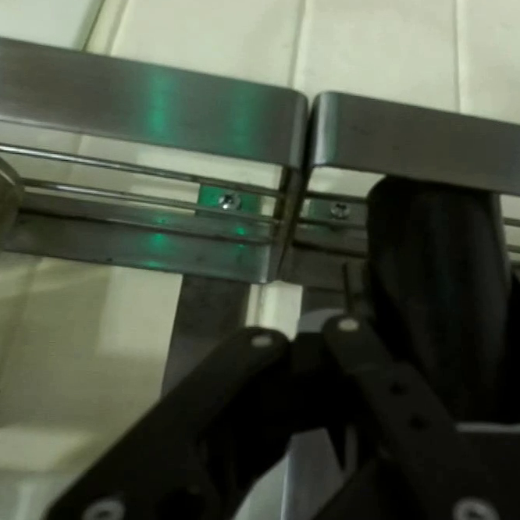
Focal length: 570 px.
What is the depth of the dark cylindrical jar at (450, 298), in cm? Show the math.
True size: about 3.5 cm
Edges: (368, 295), (508, 301)
Apparent size = sqrt((508 - 368)^2 + (301 - 295)^2) = 140 px
Distance = focal length * true size / apparent size = 570 * 3.5 / 140 = 14.2 cm
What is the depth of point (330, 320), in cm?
12.9
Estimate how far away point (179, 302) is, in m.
0.21
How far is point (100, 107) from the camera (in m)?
0.14
